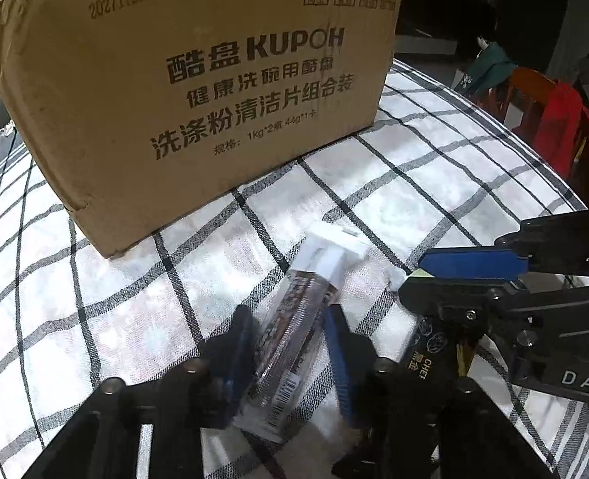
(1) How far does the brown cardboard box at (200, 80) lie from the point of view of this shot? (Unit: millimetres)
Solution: 104 mm
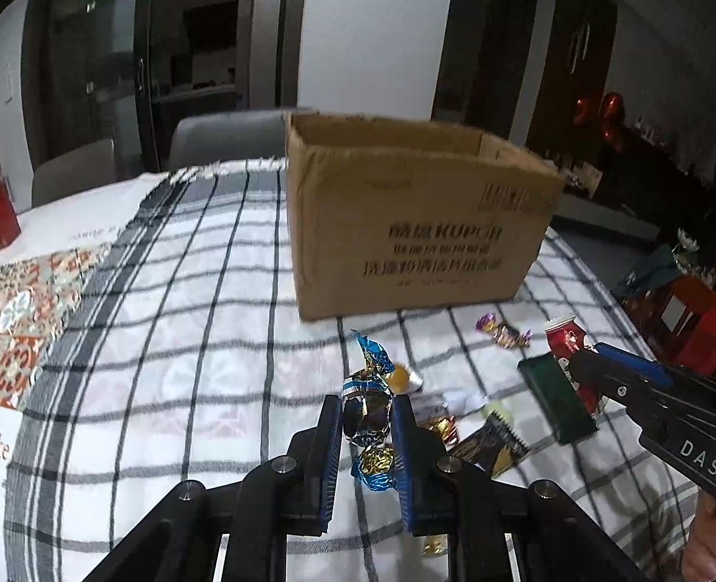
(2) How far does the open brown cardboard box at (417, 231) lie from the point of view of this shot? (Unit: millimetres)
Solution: 234 mm
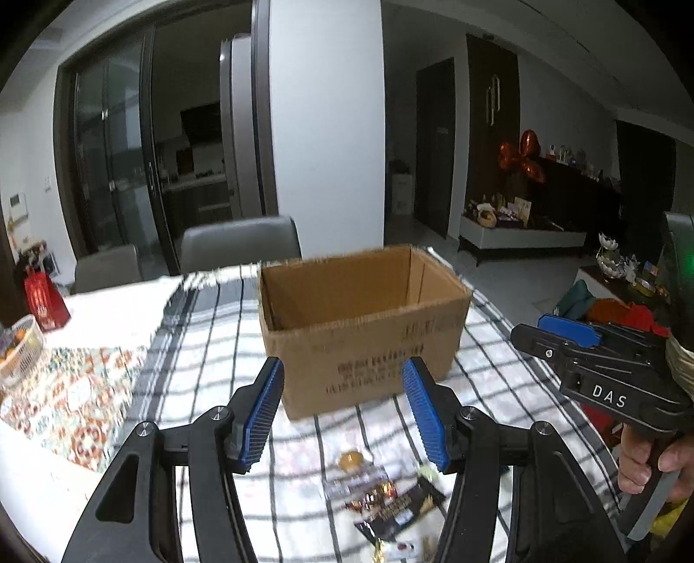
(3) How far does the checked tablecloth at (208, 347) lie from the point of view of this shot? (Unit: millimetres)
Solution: 428 mm
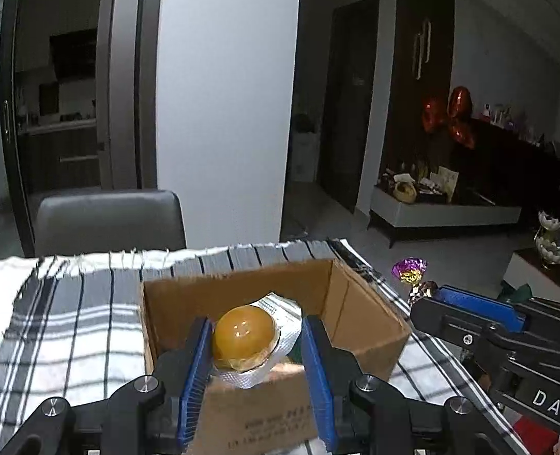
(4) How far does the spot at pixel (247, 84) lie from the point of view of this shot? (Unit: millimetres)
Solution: 1259 mm
